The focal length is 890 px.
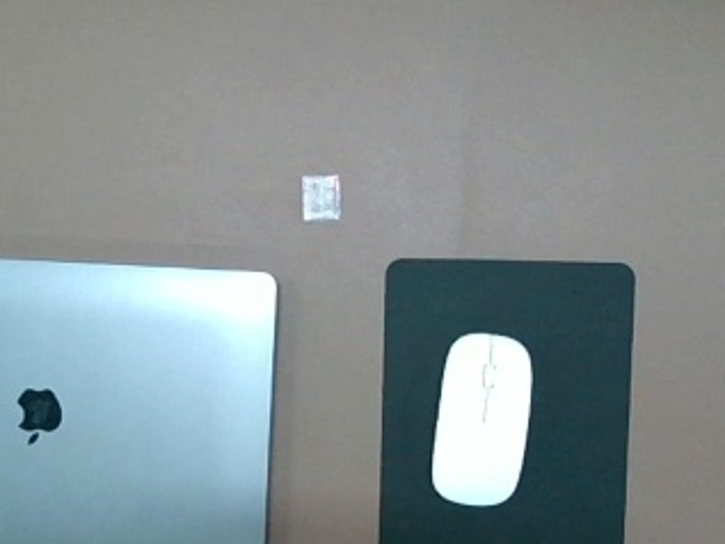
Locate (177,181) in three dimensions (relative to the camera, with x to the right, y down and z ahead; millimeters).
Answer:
(-123, -59, 594)

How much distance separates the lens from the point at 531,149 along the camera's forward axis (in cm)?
59.2

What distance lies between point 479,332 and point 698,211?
0.16 metres

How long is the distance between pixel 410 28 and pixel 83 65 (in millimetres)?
216

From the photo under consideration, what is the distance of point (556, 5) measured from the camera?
23.50 inches

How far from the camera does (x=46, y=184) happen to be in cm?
59.5

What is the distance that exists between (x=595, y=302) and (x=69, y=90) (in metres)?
0.37

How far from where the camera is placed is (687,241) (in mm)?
588

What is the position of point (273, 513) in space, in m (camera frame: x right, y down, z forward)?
(-0.060, 0.162, 0.581)

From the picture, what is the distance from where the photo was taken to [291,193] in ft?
1.94

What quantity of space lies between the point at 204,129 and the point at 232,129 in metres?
0.02

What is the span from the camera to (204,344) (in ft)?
1.90

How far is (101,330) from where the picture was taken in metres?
0.58

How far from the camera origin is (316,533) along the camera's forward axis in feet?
1.90

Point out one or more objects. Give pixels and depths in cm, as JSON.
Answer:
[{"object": "mouse", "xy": [486, 421], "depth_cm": 58.3}, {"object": "laptop", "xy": [49, 417], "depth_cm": 57.7}, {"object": "black mat", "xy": [595, 522], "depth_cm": 57.9}]
